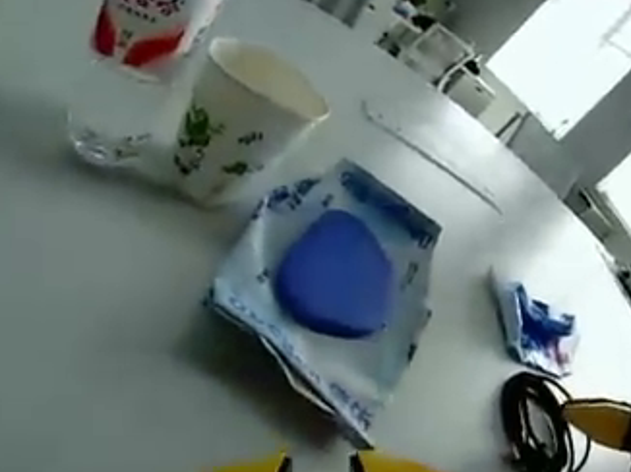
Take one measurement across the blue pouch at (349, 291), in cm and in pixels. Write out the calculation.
Real size ~ 7.2 cm
Edge pixels: (297, 239), (383, 325)
Size in the image = sqrt((383 - 297)**2 + (325 - 239)**2) = 122 px
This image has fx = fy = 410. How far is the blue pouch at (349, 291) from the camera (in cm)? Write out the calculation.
Depth = focal length * real size / size in the image = 410 * 7.2 / 122 = 24.2 cm
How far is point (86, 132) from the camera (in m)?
0.181
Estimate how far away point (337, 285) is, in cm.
23.7
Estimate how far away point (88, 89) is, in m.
0.164
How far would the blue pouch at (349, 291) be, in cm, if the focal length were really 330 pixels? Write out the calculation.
Depth = focal length * real size / size in the image = 330 * 7.2 / 122 = 19.5 cm
